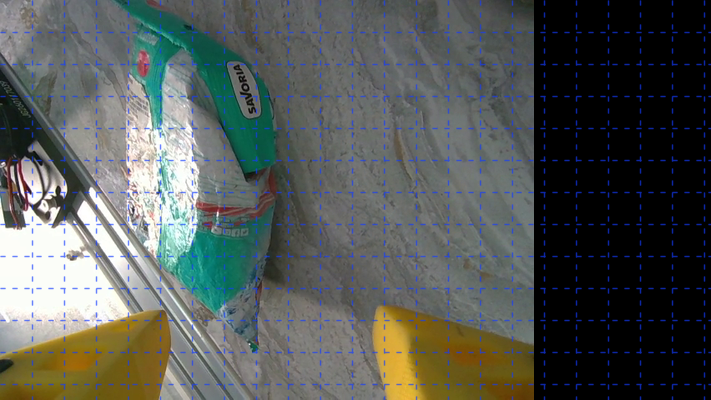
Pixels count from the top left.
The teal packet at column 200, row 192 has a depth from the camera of 131 mm.
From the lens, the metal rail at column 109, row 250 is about 273 mm away.
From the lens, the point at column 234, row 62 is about 126 mm away.
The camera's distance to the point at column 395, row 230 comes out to 151 mm.
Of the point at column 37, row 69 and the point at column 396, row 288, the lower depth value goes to the point at column 396, row 288.
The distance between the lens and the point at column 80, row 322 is 327 mm.
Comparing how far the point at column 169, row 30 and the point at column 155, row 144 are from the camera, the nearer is the point at column 169, row 30.
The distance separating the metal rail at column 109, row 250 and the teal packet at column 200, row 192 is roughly 184 mm.
